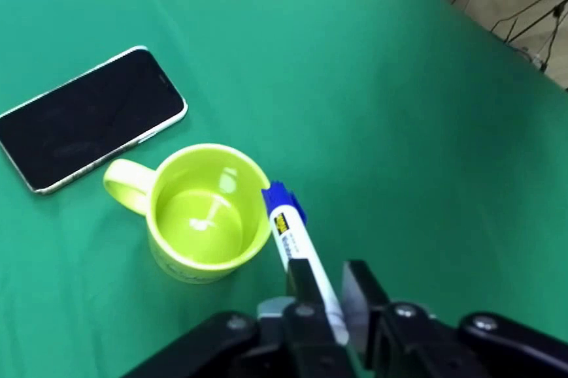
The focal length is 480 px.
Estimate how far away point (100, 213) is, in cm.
39.0
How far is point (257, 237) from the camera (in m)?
0.33
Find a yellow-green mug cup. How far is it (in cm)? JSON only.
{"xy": [196, 196], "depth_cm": 40.5}
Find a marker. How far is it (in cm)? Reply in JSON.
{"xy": [285, 216], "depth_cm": 21.4}
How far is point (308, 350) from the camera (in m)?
0.10
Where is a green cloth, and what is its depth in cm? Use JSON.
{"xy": [1, 299], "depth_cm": 36.3}
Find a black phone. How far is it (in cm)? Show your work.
Location: (62, 132)
Edges: (11, 161), (166, 75)
Size in pixels = sqrt((166 - 11)**2 + (161 - 75)**2) = 177 px
True size ~ 14.7 cm
Distance from the camera = focal length * true size / size in pixels = 480 * 14.7 / 177 = 39.9 cm
